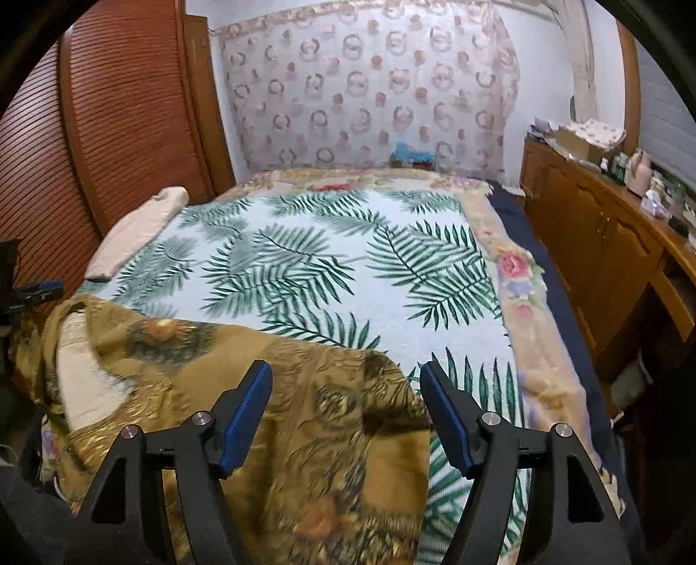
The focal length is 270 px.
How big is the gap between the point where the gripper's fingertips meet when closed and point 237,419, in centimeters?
6.7

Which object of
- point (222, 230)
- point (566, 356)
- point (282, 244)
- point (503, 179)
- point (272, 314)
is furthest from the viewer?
point (503, 179)

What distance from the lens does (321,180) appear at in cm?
129.4

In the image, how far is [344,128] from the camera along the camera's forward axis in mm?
1774

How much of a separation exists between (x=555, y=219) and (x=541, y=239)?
0.232 meters

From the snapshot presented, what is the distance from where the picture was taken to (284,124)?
180.5cm

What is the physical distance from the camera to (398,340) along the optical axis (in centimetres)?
20.0

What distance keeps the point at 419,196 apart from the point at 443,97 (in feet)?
5.760

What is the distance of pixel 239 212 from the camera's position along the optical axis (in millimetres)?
411

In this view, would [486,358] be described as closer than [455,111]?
Yes

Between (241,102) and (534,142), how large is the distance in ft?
7.639

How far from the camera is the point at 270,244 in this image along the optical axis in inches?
12.61

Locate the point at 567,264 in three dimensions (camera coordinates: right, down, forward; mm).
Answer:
(1267, -175, 1137)

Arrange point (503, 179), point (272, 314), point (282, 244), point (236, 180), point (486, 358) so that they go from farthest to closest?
1. point (236, 180)
2. point (503, 179)
3. point (282, 244)
4. point (272, 314)
5. point (486, 358)

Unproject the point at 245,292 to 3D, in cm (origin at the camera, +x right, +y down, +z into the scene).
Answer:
(-10.0, -0.3, 25.7)

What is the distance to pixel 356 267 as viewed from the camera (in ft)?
0.889

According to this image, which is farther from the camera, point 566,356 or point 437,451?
point 566,356

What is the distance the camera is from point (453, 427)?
2.89 inches

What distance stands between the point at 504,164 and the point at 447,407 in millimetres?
2253

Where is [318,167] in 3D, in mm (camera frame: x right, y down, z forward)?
(-224, -1046, 2017)

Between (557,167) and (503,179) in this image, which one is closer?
(557,167)

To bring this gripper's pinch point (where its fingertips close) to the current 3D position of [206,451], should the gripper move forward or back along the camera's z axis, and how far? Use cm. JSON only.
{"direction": "back", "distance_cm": 7.2}

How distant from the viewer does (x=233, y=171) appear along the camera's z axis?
6.928 feet

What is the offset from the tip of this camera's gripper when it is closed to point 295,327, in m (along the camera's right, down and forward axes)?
(-0.043, -0.010, 0.089)

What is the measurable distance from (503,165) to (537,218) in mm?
510

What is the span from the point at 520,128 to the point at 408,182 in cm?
128.5

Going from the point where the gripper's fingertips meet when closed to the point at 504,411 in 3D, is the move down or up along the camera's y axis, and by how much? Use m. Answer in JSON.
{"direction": "down", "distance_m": 0.041}
